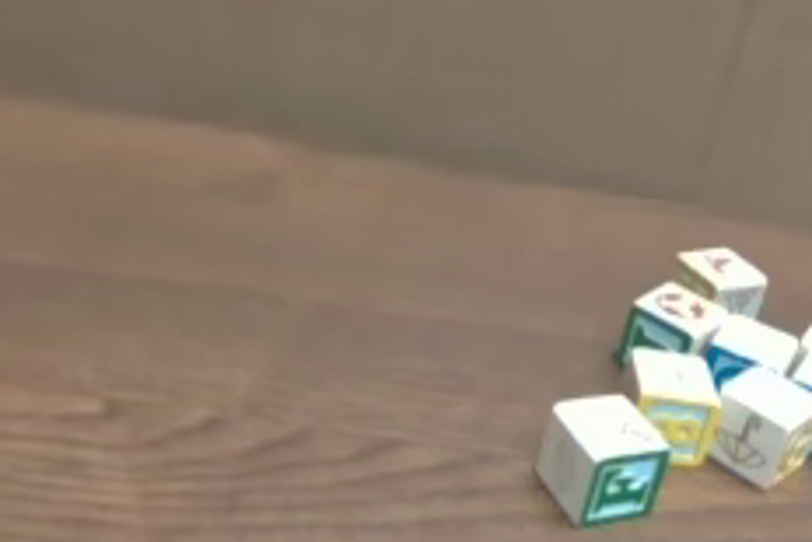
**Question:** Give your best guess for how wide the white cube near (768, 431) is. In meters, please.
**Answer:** ~0.036 m

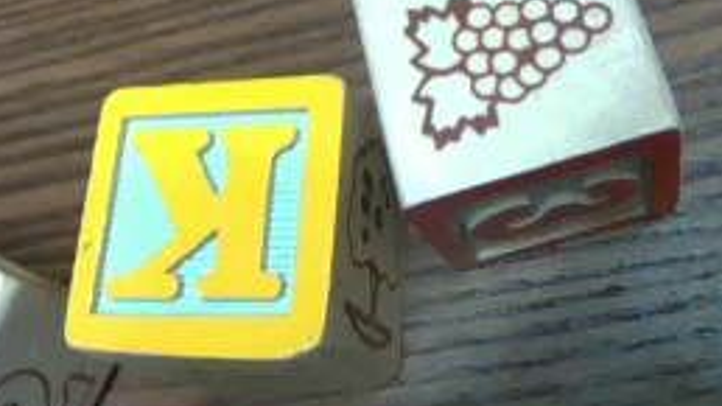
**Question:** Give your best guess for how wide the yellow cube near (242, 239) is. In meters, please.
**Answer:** ~0.037 m

